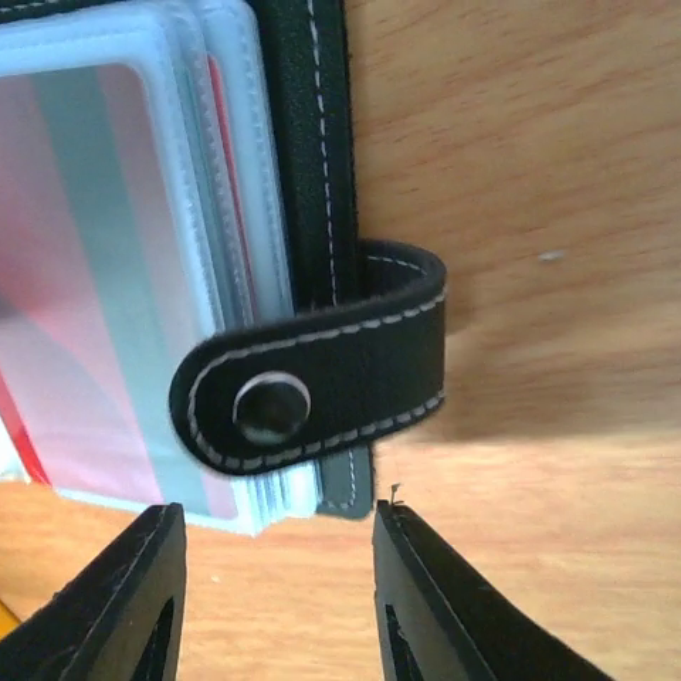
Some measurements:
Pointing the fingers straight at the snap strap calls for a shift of 5 millimetres right and 35 millimetres up.
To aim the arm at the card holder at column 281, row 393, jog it 0 millimetres right and 34 millimetres up.
